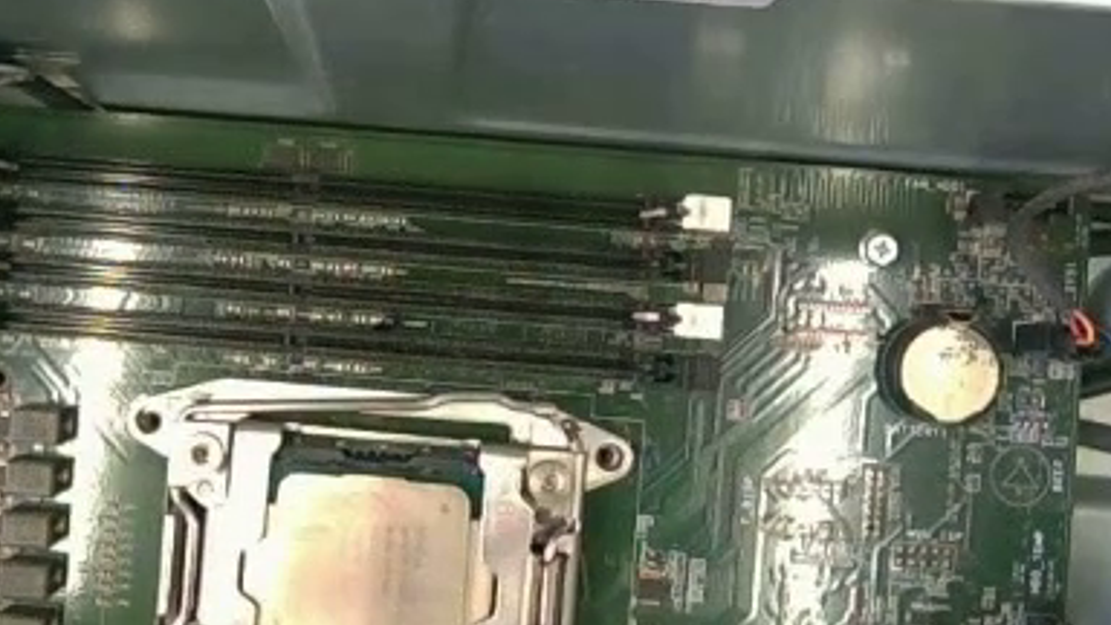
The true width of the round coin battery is 2.4 centimetres.
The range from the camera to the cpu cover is 22.7 centimetres.
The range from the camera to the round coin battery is 22.9 centimetres.
